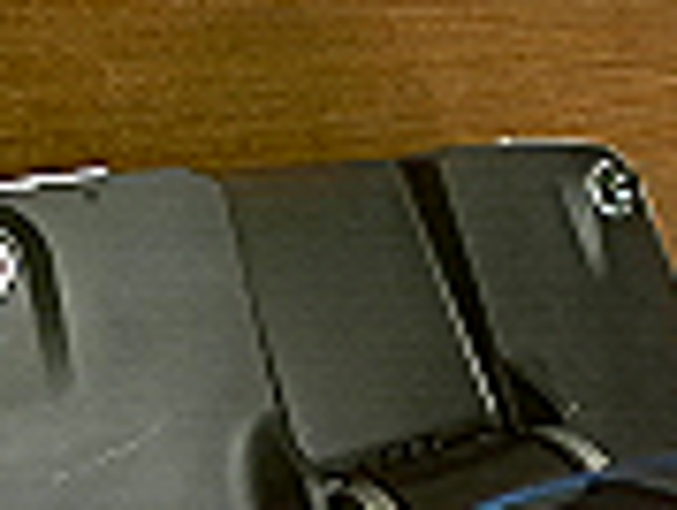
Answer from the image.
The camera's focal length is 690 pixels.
Give me the depth of pixel (186, 323).
(a) 23 cm
(b) 46 cm
(c) 11 cm
(b) 46 cm
In this picture, how far from the camera is pixel (384, 277)?
(a) 57 cm
(b) 21 cm
(c) 35 cm
(d) 93 cm
(a) 57 cm
Depth order question: does pixel (178, 498) come after pixel (657, 376) going away from the camera?
(a) Yes
(b) No
(b) No
Looking at this photo, would you say pixel (505, 452) is nearer to the camera than pixel (64, 125)?
(a) No
(b) Yes
(b) Yes
Using depth, how far is pixel (178, 498) from pixel (505, 452)?
(a) 10 cm
(b) 45 cm
(c) 5 cm
(d) 21 cm
(d) 21 cm
